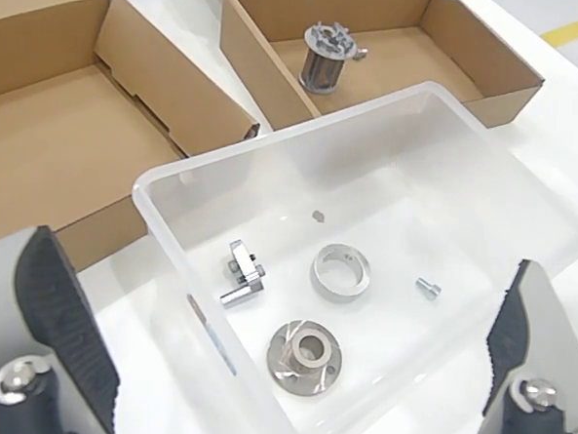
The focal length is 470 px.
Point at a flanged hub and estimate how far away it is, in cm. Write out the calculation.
Location: (308, 357)
Edges: (304, 320), (304, 397)
Size in pixels = 397 - 320 = 77 px
Physical size ≈ 5.7 cm
Depth = focal length * physical size / size in pixels = 470 * 5.7 / 77 = 34.8 cm
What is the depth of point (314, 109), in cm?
40.8
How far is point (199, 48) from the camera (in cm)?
53.7
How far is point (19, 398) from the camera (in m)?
0.084
